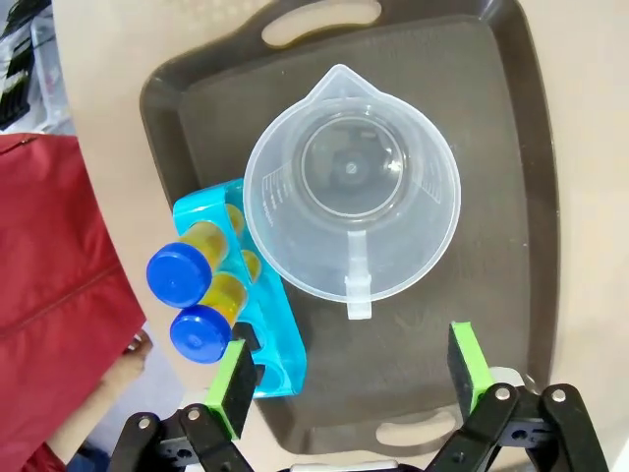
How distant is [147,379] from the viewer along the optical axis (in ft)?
5.240

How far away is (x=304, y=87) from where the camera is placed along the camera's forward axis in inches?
9.45

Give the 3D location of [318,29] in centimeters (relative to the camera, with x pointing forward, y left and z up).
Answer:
(22.3, -0.1, 15.1)

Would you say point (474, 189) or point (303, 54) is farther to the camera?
point (474, 189)

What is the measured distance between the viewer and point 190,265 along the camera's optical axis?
170mm

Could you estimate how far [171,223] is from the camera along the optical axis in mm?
289

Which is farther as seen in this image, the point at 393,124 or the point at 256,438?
the point at 256,438

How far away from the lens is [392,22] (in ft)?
0.712

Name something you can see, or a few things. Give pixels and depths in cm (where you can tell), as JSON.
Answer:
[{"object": "blue rack", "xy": [270, 329], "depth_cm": 25.1}, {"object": "clear beaker", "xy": [351, 181]}]

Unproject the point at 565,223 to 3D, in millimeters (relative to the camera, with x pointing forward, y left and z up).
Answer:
(259, -216, 16)

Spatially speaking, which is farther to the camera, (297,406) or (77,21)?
(297,406)

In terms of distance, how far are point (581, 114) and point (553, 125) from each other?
0.032m

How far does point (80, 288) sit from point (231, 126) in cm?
27.8

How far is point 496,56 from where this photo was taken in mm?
217

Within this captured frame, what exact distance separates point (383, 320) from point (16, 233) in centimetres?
38.6

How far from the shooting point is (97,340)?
0.378m

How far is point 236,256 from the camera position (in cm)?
22.8

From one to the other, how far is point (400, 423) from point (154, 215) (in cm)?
32.1
